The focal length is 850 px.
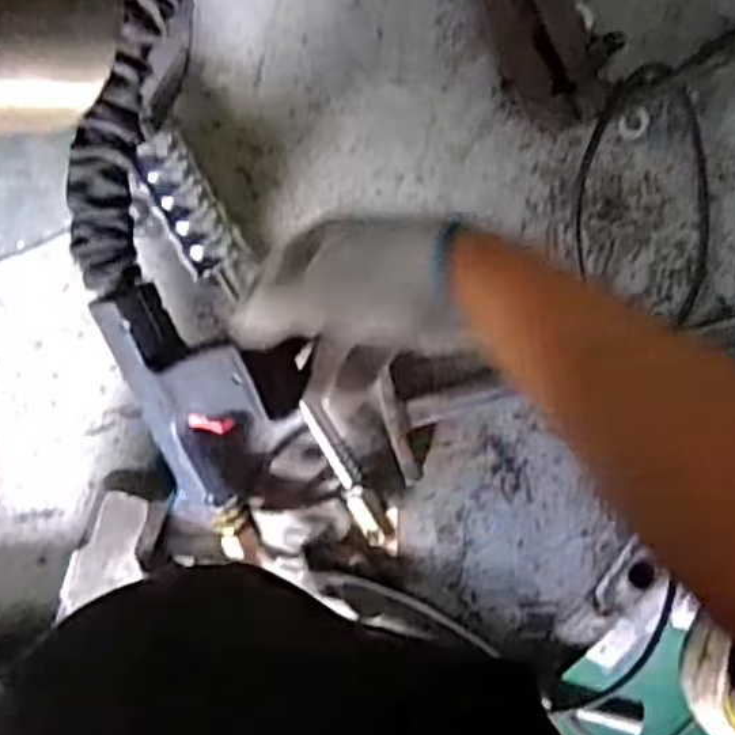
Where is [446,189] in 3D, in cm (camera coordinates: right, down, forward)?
(5.7, -12.9, 60.1)

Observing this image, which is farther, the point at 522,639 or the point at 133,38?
the point at 522,639

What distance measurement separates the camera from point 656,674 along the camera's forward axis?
664 millimetres

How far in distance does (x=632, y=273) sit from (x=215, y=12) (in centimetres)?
35.3

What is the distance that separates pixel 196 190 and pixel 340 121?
11.3 cm

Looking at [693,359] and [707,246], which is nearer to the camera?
[693,359]

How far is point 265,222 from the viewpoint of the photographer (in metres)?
0.614

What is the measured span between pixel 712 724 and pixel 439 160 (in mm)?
442

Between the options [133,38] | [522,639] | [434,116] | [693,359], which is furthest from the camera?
[522,639]

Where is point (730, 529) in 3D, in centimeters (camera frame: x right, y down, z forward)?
(13.6, 6.0, 31.4)

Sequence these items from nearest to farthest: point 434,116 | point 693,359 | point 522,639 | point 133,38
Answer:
point 693,359
point 133,38
point 434,116
point 522,639

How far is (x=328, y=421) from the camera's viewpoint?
0.611m

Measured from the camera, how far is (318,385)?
521mm

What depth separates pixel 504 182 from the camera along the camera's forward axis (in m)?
0.596

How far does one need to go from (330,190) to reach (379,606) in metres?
0.310

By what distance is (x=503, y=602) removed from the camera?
0.654m

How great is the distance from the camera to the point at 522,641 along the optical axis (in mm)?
657

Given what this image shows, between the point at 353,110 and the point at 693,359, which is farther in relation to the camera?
the point at 353,110

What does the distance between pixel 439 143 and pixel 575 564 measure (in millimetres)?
332

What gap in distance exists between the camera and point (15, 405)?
0.650 meters

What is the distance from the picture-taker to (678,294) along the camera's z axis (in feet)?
1.979

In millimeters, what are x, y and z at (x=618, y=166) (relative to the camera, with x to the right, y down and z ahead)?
(182, -145, 591)

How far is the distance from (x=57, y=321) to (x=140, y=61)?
7.90 inches
